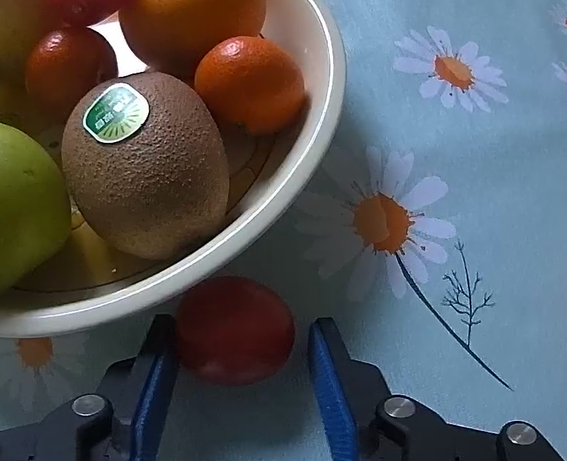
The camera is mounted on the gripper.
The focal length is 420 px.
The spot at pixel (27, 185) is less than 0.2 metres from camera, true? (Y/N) Y
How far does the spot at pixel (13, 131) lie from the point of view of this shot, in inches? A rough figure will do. approx. 4 inches
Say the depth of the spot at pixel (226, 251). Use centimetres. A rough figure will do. approx. 10 centimetres
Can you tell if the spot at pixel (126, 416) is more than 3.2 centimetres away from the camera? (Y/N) Y
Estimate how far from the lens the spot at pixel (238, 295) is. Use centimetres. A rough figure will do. approx. 11 centimetres
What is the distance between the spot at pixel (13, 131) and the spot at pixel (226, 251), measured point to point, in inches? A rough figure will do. approx. 3 inches
